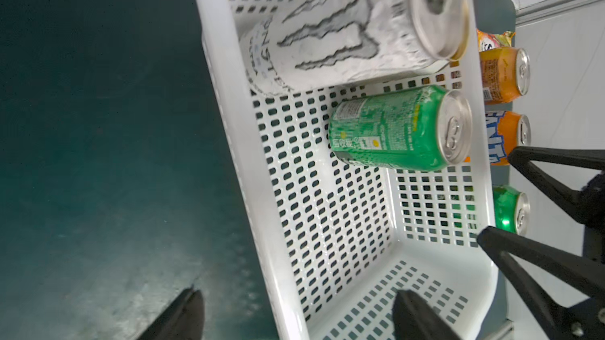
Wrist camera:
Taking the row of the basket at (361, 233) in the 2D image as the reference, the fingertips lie below it.
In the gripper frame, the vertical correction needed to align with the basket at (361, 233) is 0.132 metres down.
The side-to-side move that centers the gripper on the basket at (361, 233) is 0.071 metres right.
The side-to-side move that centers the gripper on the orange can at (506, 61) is 0.237 metres right.
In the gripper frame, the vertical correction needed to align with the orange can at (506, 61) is 0.034 metres up.
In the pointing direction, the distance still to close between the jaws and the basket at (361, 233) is 0.177 metres.
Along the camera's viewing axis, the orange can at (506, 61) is 0.310 metres out.
